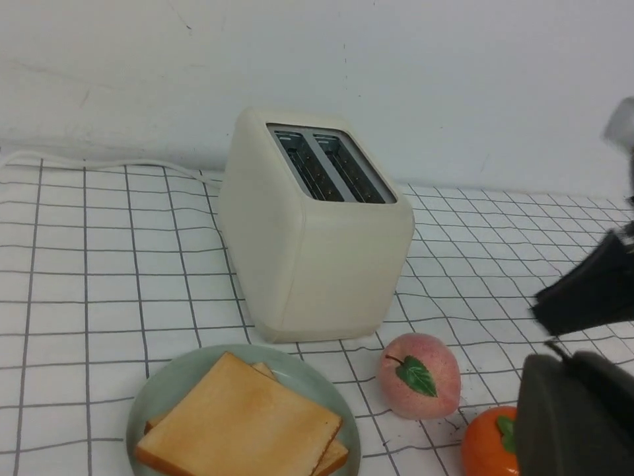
<question>From the camera's viewpoint, is the point at (x=568, y=21) closer in than the point at (x=226, y=272)? Reply YES or NO.</question>
<answer>NO</answer>
<question>Need depth of the point at (x=559, y=276) from the camera.</question>
<answer>84.7 centimeters</answer>
<question>Do you think the point at (x=399, y=46) or the point at (x=269, y=323) is closer to the camera?</question>
<answer>The point at (x=269, y=323)</answer>
<question>If you stretched a string from the point at (x=399, y=46) straight to the point at (x=226, y=272), how long would it be?</question>
<answer>38.9 centimeters</answer>
<question>Range to the point at (x=612, y=395)?</question>
<answer>9.7 centimeters</answer>
